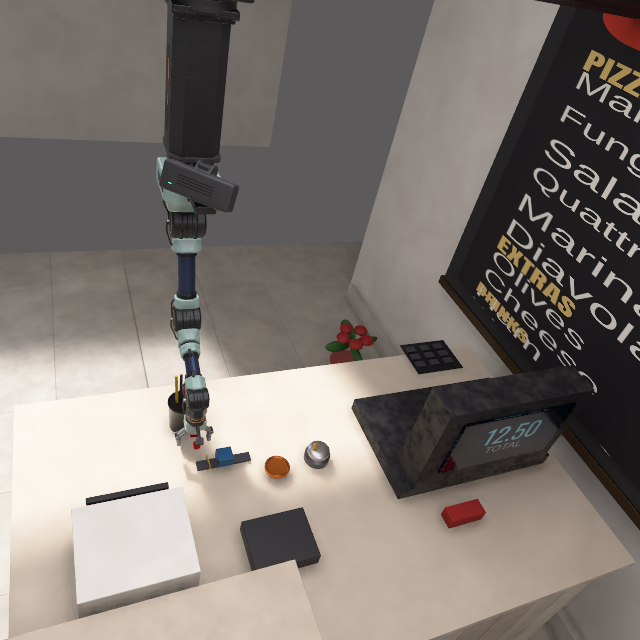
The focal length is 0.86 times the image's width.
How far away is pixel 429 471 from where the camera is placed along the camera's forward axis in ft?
6.56

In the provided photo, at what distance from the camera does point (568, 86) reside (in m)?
2.29

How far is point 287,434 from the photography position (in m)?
2.21

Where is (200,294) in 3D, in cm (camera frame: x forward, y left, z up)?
(408.4, 87.8, 18.7)

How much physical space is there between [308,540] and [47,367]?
2194 millimetres

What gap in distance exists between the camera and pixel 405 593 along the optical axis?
5.949 feet

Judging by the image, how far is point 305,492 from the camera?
6.637 ft

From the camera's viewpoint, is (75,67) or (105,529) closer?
(105,529)

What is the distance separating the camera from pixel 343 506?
2.01 m

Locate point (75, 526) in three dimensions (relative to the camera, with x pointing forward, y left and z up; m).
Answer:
(1.581, 0.695, -0.587)

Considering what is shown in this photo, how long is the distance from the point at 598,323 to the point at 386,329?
1.84 m

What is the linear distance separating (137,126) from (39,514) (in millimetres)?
4734

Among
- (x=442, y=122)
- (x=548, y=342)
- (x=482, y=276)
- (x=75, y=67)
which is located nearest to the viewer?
(x=548, y=342)

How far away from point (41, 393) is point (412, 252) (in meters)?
2.37

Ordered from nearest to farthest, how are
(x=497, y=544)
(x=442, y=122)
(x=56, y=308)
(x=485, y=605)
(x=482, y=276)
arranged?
1. (x=485, y=605)
2. (x=497, y=544)
3. (x=482, y=276)
4. (x=442, y=122)
5. (x=56, y=308)

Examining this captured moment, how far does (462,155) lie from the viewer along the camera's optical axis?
3051 millimetres

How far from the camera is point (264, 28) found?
5.43 meters

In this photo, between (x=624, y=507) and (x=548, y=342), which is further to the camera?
(x=548, y=342)

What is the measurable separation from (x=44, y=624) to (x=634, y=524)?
7.133 feet

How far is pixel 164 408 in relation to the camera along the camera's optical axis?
2181 millimetres

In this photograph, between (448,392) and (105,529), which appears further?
(448,392)

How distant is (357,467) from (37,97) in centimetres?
483.0

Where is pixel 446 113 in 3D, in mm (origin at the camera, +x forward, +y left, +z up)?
(3146, -716, 1169)
